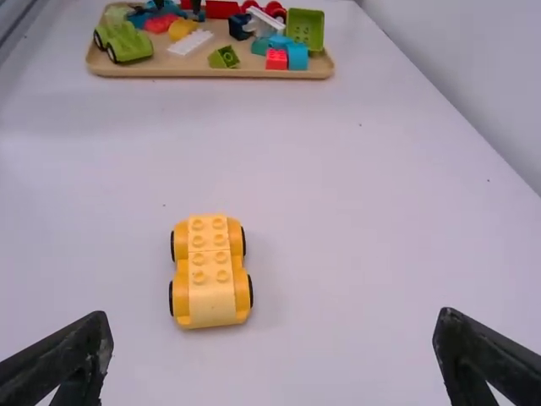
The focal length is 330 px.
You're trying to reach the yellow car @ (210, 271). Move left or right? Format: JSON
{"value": "left"}
